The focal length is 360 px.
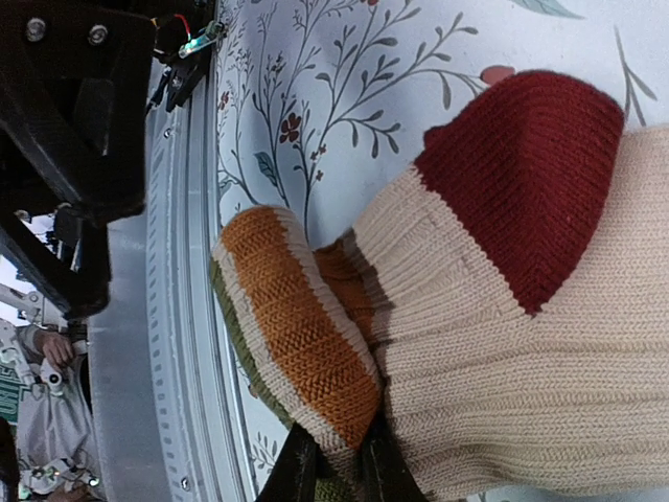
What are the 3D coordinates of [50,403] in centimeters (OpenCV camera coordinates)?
(-69.0, 37.2, 61.3)

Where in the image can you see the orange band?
(304, 325)

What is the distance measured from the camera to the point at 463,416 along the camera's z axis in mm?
73

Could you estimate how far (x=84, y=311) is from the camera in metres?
0.086

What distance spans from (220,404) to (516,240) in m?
0.165

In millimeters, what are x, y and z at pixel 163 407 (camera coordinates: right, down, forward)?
(-127, 116, 224)

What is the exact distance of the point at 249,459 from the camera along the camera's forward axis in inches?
5.82

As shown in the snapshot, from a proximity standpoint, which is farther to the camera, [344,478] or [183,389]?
[183,389]

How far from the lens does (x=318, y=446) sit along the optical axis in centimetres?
7.4

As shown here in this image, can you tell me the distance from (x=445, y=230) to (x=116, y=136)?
83mm

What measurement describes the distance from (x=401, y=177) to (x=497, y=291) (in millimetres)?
35

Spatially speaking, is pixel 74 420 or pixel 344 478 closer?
pixel 344 478

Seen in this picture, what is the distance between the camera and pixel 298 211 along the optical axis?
5.71 inches

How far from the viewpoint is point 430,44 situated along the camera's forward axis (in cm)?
10.9

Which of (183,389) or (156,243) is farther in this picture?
(156,243)

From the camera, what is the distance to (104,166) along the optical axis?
0.068 m

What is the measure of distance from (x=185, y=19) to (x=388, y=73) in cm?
26.7

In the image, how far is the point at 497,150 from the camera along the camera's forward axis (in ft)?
0.225
